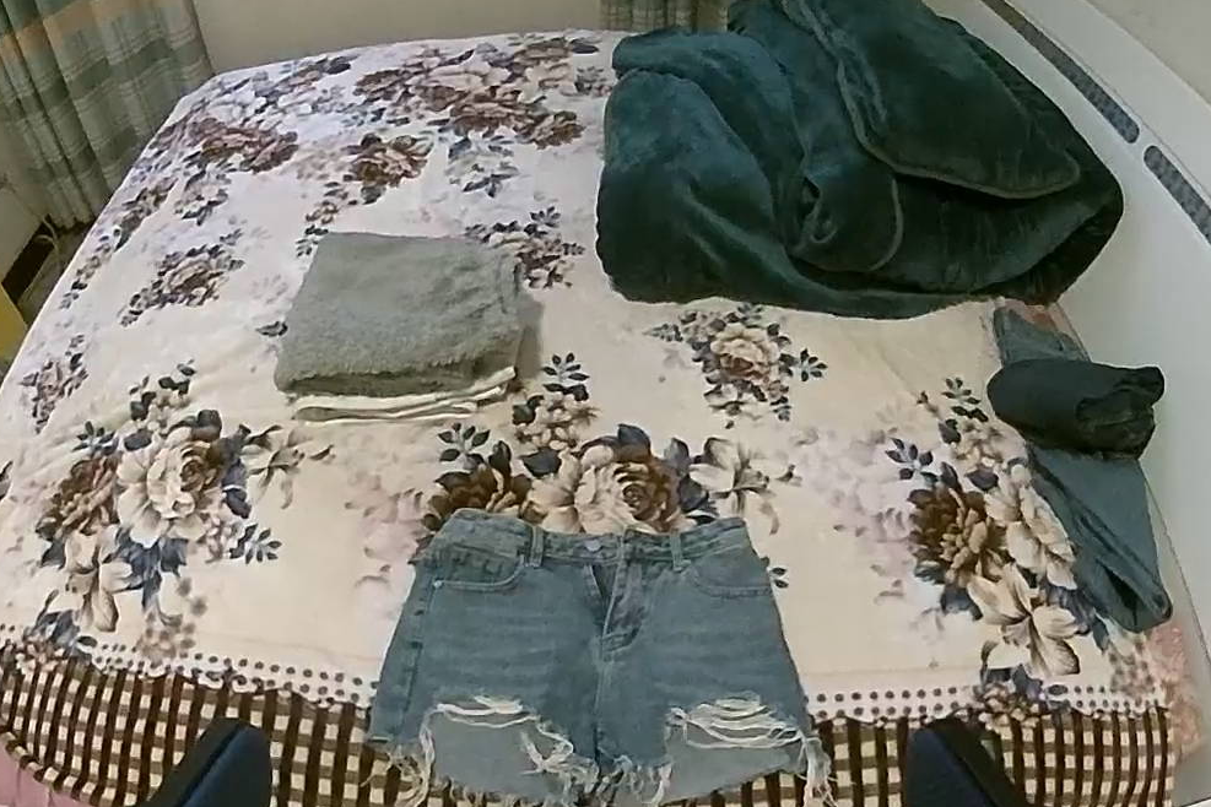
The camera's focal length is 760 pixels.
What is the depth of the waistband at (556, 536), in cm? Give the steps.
Real span ≈ 35.0 cm
Edge pixels: (436, 533), (748, 543)
Span in pixels = √((748 − 436)² + (543 − 533)²) = 312 px
Depth = focal length × real span / span in pixels = 760 × 35.0 / 312 = 85.3 cm
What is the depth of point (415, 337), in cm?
84.4
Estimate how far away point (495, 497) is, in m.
0.883
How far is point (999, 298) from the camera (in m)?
1.089
